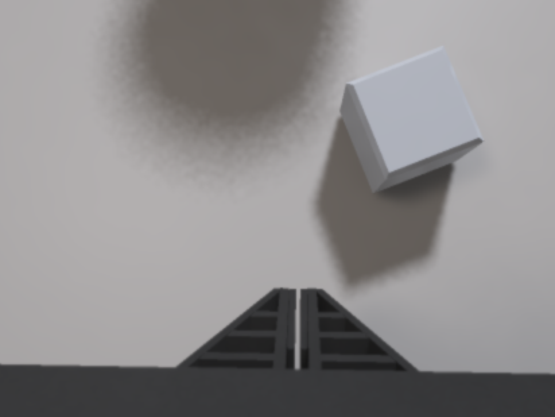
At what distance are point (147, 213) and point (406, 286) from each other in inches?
3.62

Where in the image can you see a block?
(408, 119)

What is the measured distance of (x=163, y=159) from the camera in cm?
19.0

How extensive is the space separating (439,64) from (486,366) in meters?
0.099

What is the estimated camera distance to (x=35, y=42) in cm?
19.7

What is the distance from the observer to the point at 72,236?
0.188 metres

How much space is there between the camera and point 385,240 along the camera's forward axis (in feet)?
0.601

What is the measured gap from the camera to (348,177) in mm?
186

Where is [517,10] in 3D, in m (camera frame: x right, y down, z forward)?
(0.084, -0.069, 0.190)

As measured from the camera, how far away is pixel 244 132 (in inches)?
7.47

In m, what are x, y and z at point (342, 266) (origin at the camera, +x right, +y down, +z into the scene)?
(0.022, 0.020, 0.183)

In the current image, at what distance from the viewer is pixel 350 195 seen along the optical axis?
0.186m

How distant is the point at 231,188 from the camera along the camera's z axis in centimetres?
18.8
